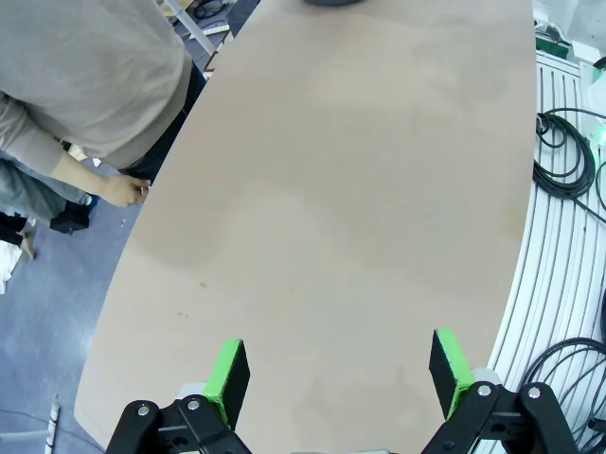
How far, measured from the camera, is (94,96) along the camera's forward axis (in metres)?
0.521

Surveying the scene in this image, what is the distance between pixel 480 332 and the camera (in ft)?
1.217

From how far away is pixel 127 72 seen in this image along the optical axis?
0.544m

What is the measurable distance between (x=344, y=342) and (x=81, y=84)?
24.09 inches

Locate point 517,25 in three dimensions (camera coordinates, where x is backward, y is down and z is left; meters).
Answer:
(-0.471, -0.392, -0.407)

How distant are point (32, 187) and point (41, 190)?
7.6 centimetres

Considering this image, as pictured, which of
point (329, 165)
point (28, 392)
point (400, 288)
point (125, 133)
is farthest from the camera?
point (28, 392)

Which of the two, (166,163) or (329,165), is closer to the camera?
(329,165)

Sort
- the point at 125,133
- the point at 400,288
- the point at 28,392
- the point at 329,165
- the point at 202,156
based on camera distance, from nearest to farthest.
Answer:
the point at 400,288
the point at 329,165
the point at 202,156
the point at 125,133
the point at 28,392

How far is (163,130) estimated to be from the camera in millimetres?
696

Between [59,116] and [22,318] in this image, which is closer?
[59,116]

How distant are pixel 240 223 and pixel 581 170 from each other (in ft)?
2.112

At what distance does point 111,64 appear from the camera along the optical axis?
0.506 m

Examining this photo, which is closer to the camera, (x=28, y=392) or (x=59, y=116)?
(x=59, y=116)

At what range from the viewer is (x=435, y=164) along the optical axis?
44.7cm

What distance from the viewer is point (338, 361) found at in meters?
0.408

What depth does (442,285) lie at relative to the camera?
0.401 meters

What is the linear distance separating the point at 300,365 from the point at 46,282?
2107 mm

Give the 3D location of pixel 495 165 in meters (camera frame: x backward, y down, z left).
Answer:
(-0.422, -0.092, -0.270)

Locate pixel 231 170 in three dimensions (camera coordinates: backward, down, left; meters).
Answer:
(-0.530, -0.096, 0.113)

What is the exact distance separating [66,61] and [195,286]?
449 mm

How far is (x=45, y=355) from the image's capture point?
160.2 cm

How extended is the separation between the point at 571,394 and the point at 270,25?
0.907 meters
